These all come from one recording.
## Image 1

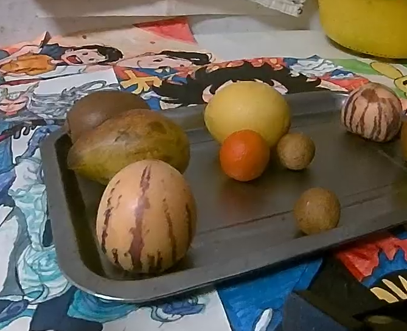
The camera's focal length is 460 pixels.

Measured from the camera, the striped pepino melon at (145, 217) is 20.1 centimetres away.
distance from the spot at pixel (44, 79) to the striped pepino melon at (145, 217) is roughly 33.3 centimetres
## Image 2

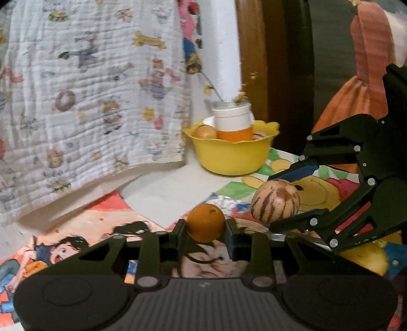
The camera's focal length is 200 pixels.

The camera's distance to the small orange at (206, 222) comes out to 15.6 centimetres.
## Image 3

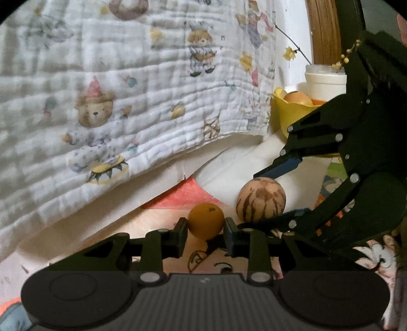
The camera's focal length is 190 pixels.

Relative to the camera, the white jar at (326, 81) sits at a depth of 23.8 centimetres.
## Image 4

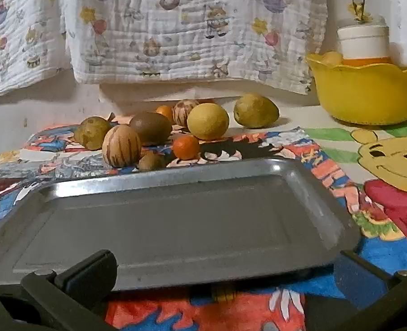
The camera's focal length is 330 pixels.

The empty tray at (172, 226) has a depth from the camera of 28.2 centimetres.
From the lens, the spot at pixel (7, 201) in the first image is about 27.8 centimetres away.
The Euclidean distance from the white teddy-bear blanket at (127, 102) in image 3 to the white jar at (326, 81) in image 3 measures 30.1 centimetres.
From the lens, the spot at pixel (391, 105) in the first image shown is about 34.2 centimetres away.
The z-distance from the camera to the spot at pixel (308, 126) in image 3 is 15.8 centimetres.
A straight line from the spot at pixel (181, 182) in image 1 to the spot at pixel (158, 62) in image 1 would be 35.1 centimetres long.
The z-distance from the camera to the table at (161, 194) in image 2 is 39.4 centimetres.
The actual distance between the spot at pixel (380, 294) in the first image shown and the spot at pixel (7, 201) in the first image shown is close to 23.4 centimetres.
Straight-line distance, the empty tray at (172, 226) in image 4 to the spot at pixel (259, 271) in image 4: 11.5 centimetres.
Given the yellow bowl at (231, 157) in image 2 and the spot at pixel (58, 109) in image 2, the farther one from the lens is the yellow bowl at (231, 157) in image 2.
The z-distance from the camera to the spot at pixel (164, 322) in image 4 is 17.9 centimetres.
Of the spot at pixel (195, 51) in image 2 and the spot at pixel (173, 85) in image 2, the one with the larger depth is the spot at pixel (195, 51) in image 2.
